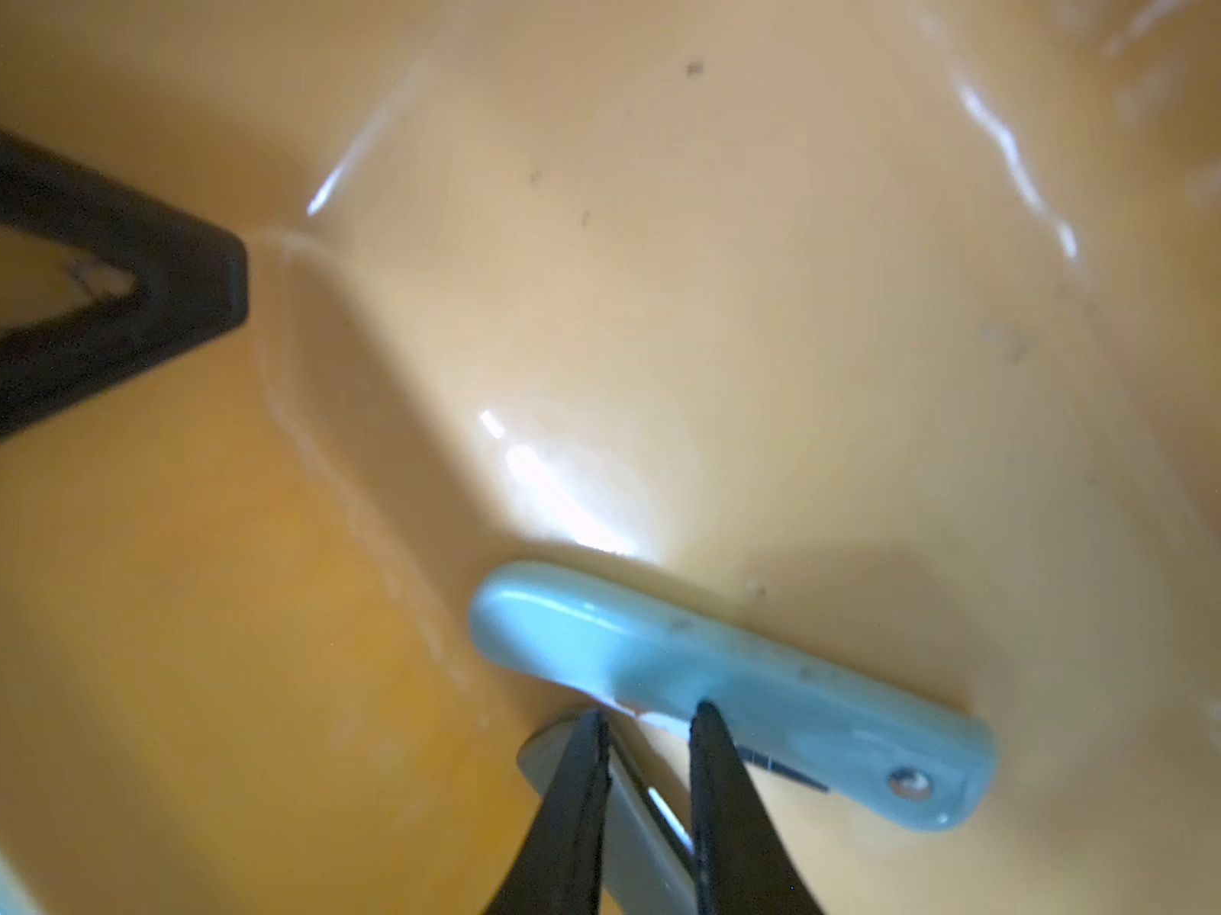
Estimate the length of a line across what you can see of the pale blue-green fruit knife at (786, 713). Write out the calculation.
Actual size ≈ 9.5 cm
Opposite edges: (475, 595), (985, 789)
Apparent size = √((985 − 475)² + (789 − 595)²) = 546 px
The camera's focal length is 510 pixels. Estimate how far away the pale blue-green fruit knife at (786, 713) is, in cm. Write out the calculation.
Depth = focal length × actual size / apparent size = 510 × 9.5 / 546 = 8.9 cm
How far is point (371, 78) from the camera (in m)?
0.09
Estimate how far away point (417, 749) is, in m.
0.10
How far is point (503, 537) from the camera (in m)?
0.11
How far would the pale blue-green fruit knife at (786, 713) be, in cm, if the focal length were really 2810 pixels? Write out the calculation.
Depth = focal length × actual size / apparent size = 2810 × 9.5 / 546 = 48.9 cm
